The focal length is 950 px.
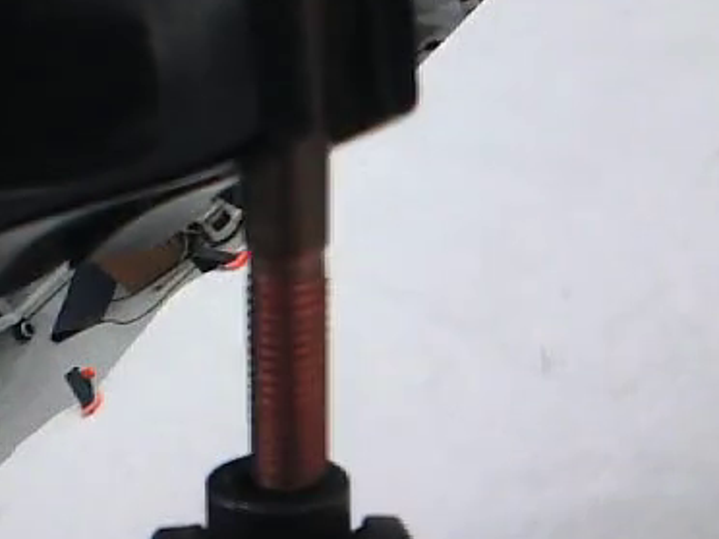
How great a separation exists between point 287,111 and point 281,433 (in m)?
0.035

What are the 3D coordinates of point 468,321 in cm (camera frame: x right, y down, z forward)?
(5.8, 2.8, 51.4)

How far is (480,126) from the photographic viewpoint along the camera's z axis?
2.128ft

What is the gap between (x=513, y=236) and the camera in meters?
0.548

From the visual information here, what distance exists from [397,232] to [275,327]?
0.509 m

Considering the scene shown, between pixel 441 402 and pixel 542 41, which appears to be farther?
pixel 542 41

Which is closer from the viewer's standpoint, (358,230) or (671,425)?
(671,425)

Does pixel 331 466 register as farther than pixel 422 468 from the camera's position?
No

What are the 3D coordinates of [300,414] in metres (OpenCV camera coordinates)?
(-0.007, 0.016, 0.105)

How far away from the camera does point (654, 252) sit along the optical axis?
1.580ft

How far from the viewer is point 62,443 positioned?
64.1 cm

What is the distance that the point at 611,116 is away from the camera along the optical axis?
0.581 metres

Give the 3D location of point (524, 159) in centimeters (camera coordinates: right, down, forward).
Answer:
(10.0, -6.7, 59.6)

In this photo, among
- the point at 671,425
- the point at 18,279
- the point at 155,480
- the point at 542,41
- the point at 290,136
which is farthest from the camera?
the point at 542,41

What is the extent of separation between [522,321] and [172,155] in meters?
0.406

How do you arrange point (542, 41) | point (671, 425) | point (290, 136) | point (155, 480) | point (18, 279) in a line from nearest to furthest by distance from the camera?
point (290, 136) → point (18, 279) → point (671, 425) → point (155, 480) → point (542, 41)

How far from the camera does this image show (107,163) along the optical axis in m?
0.106

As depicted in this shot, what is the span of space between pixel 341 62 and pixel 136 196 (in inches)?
1.17

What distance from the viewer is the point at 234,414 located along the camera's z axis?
1.844ft

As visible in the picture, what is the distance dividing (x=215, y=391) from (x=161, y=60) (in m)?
0.503

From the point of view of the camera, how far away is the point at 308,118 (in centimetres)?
9.8

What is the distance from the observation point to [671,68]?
1.912ft

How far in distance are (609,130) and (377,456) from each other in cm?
24.1
